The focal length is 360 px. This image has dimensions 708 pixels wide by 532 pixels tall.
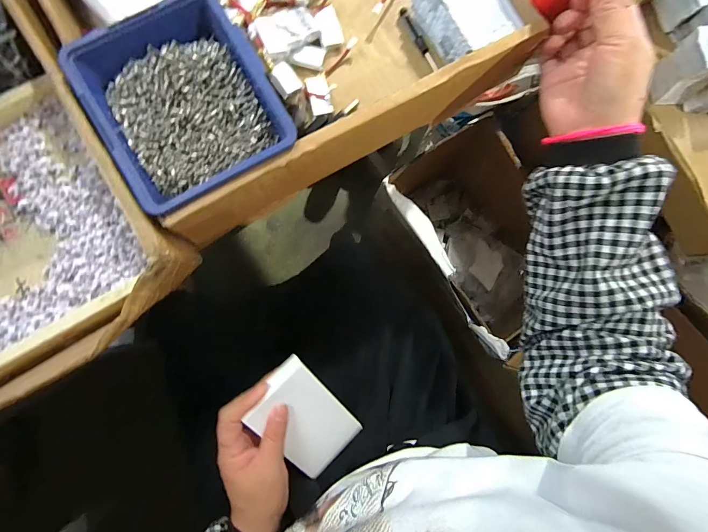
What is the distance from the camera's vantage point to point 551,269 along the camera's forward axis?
0.296 metres

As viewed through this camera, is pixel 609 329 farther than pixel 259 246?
No

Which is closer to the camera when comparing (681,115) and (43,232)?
(43,232)

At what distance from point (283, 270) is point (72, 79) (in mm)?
815

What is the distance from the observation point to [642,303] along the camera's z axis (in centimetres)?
25.4

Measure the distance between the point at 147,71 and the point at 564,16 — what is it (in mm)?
328

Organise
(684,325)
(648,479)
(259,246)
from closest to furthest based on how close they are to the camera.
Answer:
(648,479)
(684,325)
(259,246)

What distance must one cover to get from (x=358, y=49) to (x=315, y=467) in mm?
412

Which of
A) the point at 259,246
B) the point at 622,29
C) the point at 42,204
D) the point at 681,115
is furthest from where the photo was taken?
the point at 259,246

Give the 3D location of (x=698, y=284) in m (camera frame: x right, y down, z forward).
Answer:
(0.567, 0.030, 0.586)

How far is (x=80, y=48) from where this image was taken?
25.7 cm

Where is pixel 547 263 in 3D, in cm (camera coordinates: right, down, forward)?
(16.2, -0.2, 29.7)

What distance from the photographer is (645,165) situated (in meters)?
0.240

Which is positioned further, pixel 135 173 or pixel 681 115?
pixel 681 115

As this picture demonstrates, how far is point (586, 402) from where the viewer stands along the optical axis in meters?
0.250

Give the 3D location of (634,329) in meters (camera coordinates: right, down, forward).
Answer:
(0.214, 0.048, 0.271)

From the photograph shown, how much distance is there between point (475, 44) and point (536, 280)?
20.5cm

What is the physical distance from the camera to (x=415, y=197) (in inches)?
39.24

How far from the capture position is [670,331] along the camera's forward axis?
0.275 m

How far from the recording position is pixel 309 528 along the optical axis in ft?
0.871

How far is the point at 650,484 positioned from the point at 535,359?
0.142 meters

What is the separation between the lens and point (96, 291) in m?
0.282

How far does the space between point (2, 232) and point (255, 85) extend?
24.2cm
